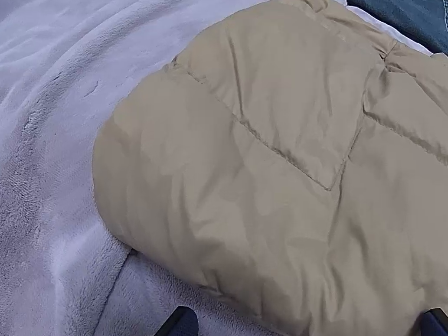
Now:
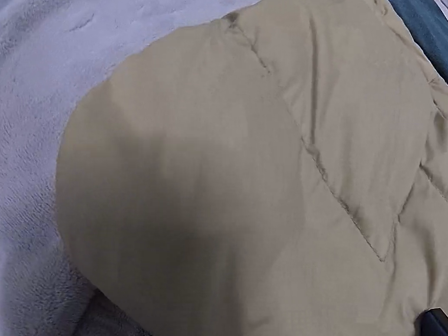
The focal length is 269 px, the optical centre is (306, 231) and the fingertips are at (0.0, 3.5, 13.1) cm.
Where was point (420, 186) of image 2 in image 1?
[366, 128]
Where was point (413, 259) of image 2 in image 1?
[367, 186]
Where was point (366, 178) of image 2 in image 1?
[295, 128]
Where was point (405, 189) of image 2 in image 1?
[349, 133]
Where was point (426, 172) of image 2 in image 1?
[373, 117]
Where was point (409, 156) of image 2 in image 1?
[347, 106]
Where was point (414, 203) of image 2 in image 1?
[361, 142]
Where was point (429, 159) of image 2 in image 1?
[373, 105]
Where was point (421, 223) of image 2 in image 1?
[372, 156]
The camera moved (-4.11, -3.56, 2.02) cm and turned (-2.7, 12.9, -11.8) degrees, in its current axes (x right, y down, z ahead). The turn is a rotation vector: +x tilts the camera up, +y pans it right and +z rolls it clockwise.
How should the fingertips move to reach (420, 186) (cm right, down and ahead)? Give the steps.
Same point in image 1: (366, 128)
Lens distortion: large, but it mostly cancels out here
Without the rotation = (366, 128) rotated by (2.7, -12.9, 11.8) degrees = (326, 125)
Disparity in x = 326 - 420 = -94 px
Pixels from centre = 326 - 306 = 20 px
Depth = (focal length * move right - pixels from centre * move ahead) / disparity = (269 * (-4.11) - 20 * 2.02) / (-94) = (-1105.59 - 40.4) / (-94) = -1145.99 / (-94) = 12.2 cm
Right of the camera: about 5.5 cm
Down from the camera: about -2.2 cm
From the fingertips = (right, down, depth) - fingertips = (5.5, -2.2, 12.2) - (0.0, 3.5, 13.1) = (5.5, -5.7, -0.9) cm
Would closing now pinch that exact spot? no
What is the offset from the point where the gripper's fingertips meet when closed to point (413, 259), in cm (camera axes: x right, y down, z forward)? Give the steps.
Same point in image 1: (367, 186)
Lens distortion: small
Without the rotation = (367, 186) rotated by (2.7, -12.9, 11.8) degrees = (315, 181)
Disparity in x = 315 - 413 = -98 px
Pixels from centre = 315 - 306 = 9 px
Depth = (focal length * move right - pixels from centre * move ahead) / disparity = (269 * (-4.11) - 9 * 2.02) / (-98) = (-1105.59 - 18.18) / (-98) = -1123.77 / (-98) = 11.5 cm
Right of the camera: about 4.8 cm
Down from the camera: about 1.3 cm
From the fingertips = (right, down, depth) - fingertips = (4.8, 1.3, 11.5) - (0.0, 3.5, 13.1) = (4.8, -2.2, -1.6) cm
Would closing now pinch that exact spot? no
